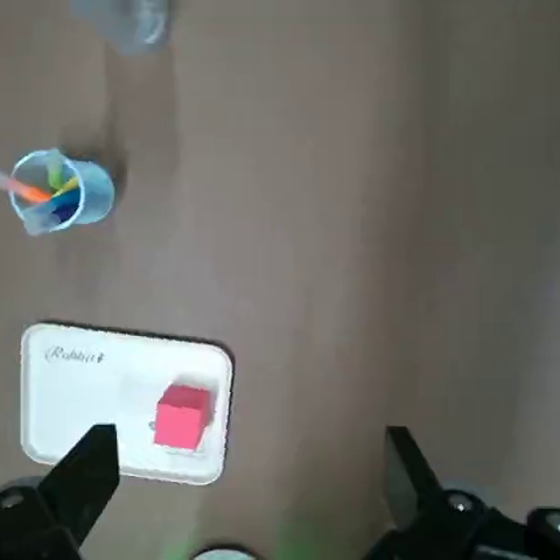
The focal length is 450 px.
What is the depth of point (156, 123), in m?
0.591
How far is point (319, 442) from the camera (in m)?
0.667
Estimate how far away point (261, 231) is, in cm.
61.3
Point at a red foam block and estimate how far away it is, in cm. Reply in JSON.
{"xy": [184, 418], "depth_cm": 60.0}
